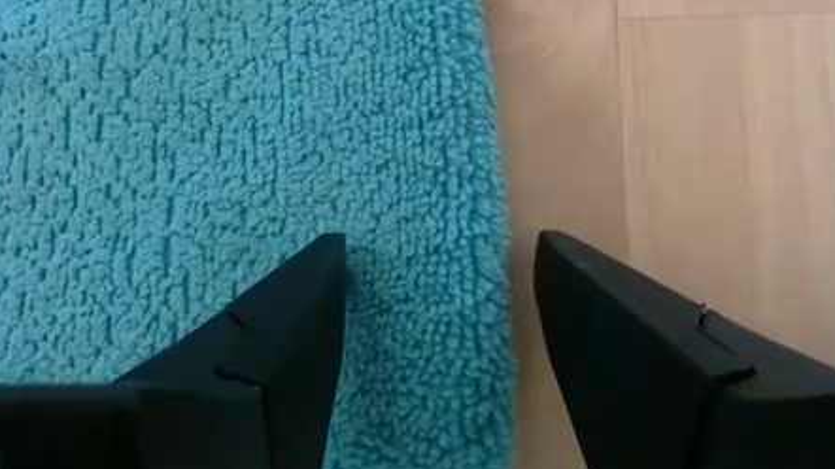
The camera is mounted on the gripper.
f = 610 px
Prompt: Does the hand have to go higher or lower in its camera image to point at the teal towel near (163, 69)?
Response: up

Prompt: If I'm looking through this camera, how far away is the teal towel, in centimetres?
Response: roughly 13.4 cm

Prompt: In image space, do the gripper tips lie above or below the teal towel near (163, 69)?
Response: below

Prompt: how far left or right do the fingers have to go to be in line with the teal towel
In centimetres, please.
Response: left 5.8 cm

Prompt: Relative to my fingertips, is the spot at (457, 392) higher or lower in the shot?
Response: lower

